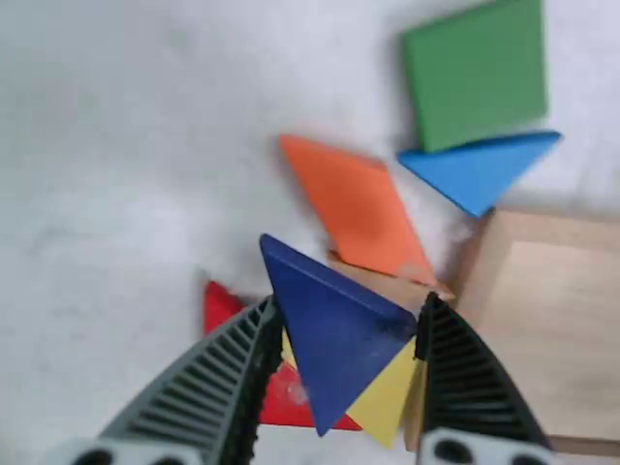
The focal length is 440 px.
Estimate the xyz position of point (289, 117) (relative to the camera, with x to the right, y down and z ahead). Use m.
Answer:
(-0.006, -0.036, 0.137)

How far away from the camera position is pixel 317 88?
0.434 ft

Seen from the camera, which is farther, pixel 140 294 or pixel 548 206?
pixel 140 294

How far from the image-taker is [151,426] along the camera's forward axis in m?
0.082

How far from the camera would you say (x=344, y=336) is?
117 mm

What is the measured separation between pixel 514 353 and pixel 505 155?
86 millimetres

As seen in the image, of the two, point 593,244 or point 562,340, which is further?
point 562,340

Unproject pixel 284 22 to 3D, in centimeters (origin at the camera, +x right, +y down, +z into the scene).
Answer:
(-0.7, -6.0, 12.5)

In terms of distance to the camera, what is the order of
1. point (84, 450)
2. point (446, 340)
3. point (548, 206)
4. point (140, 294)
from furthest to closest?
point (140, 294), point (548, 206), point (446, 340), point (84, 450)

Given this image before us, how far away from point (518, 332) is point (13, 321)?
0.201 m

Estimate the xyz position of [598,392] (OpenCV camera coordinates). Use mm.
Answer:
(121, 67, 184)

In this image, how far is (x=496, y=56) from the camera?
0.121m

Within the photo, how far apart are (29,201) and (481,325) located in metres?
0.171

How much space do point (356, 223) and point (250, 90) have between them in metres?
0.053

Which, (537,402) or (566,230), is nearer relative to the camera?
(566,230)

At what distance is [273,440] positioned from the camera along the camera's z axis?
204mm

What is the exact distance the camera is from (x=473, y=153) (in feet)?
0.435

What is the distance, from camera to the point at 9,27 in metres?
0.127

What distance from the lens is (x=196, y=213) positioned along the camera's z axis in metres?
0.152

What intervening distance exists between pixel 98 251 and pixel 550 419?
0.200 metres

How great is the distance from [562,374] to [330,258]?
4.34 inches

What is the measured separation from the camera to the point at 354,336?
0.385 ft

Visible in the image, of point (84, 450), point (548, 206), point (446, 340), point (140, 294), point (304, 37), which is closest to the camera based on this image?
point (84, 450)
